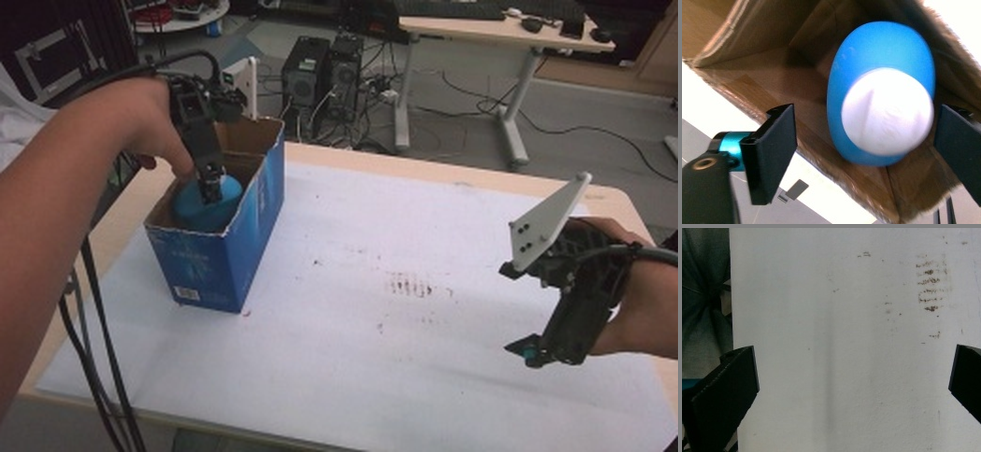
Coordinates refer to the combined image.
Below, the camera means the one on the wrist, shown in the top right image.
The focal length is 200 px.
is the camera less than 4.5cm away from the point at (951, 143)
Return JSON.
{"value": false}

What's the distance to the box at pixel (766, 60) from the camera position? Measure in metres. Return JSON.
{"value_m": 0.164}

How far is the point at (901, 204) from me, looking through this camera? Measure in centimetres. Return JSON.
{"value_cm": 13.9}

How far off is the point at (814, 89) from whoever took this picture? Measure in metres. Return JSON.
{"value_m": 0.196}

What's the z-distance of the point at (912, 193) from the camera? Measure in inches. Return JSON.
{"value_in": 5.4}

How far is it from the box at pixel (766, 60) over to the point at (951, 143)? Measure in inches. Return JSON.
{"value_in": 5.5}

